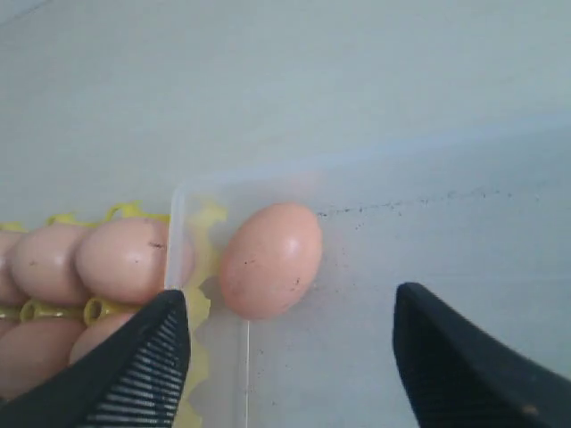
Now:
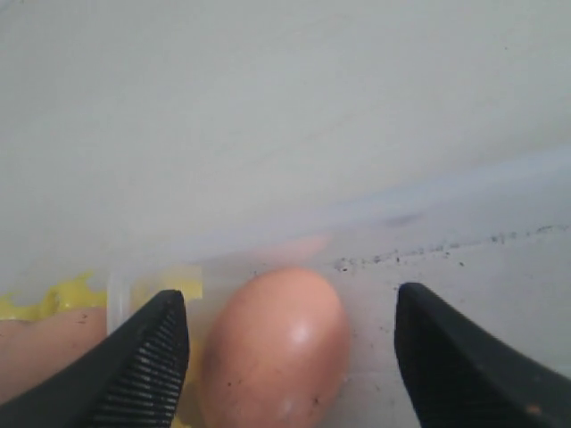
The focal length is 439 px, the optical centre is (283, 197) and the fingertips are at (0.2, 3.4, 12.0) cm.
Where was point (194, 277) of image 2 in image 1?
[222, 205]
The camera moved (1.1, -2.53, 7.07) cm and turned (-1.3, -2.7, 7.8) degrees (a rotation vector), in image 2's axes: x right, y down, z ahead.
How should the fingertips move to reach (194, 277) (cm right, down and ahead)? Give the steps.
Match in image 1: (222, 205)
Lens distortion: small
Corrected for the turn = (222, 205) rotated by (1.3, 2.7, -7.8) degrees = (244, 202)
Parallax in y = 202 − 277 = -75 px
Pixels from centre = 202 − 197 = 5 px
Depth = (focal length × move down − pixels from centre × move ahead) / parallax = (439 × (-2.53) − 5 × 7.07) / (-75) = (-1110.67 − 35.35) / (-75) = -1146.02 / (-75) = 15.3 cm
Right of the camera = (x − centre x) × depth / focal length = (194 − 283) × 15.3 / 439 = -3.1 cm
Down from the camera = (y − centre y) × depth / focal length = (277 − 197) × 15.3 / 439 = 2.8 cm
Offset = (right, down, depth) − fingertips = (-3.1, 2.8, 15.3) − (0.2, 3.4, 12.0) = (-3.3, -0.6, 3.3) cm
Would closing now pinch that exact spot? no
